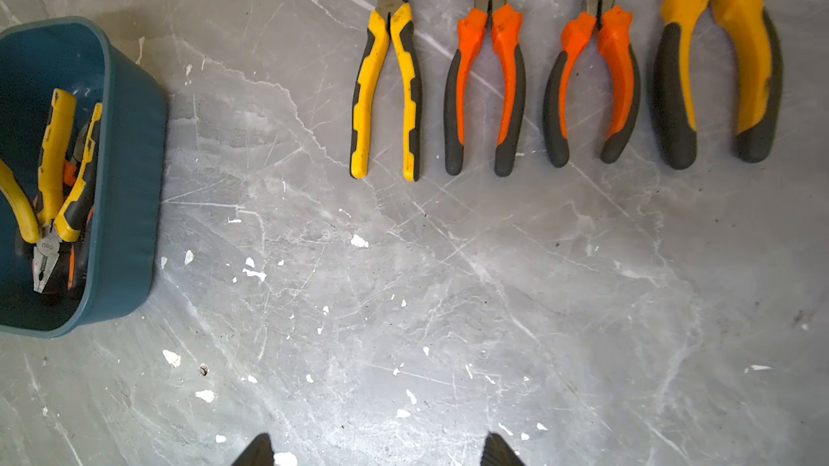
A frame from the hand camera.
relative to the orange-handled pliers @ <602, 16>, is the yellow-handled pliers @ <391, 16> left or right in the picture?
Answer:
left
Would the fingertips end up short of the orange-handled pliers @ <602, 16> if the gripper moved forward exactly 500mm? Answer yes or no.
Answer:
no
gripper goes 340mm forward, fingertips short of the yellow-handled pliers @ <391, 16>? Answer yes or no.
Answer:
no
